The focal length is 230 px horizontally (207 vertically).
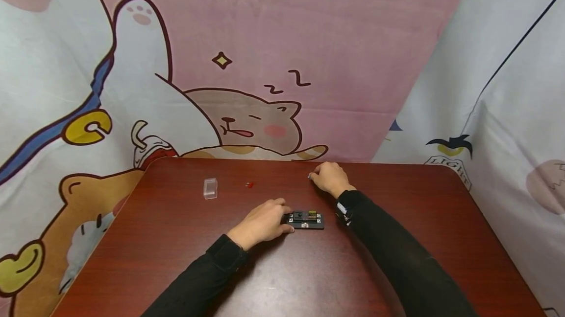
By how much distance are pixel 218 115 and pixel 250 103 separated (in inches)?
4.11

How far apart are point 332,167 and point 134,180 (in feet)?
1.903

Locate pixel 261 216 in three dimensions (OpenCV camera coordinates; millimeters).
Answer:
(-46, 142, 501)

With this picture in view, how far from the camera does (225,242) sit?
1.466ft

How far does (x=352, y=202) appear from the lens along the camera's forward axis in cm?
50.8

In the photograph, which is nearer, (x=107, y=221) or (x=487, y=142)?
(x=487, y=142)

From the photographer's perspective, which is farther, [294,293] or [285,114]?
[285,114]

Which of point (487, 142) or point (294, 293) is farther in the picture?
point (487, 142)

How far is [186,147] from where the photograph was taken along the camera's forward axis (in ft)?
2.440

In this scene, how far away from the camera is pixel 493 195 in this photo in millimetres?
537

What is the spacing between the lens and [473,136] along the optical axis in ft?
2.013

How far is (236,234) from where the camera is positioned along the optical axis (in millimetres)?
467

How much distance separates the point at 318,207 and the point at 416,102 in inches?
15.39

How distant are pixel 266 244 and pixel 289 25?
534mm

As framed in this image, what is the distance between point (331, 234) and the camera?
1.909 feet

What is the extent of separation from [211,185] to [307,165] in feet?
0.999

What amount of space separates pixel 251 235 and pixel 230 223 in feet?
0.519

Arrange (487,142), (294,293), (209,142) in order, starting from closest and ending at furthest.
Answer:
(294,293), (487,142), (209,142)

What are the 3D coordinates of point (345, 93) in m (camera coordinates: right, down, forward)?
(0.149, -0.170, 0.529)

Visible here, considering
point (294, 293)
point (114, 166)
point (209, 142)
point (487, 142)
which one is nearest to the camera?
point (294, 293)

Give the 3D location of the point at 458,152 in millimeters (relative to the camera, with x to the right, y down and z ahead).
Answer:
(543, -21, 668)

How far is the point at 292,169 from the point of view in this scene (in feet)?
2.422

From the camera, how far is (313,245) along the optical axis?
56.2 centimetres
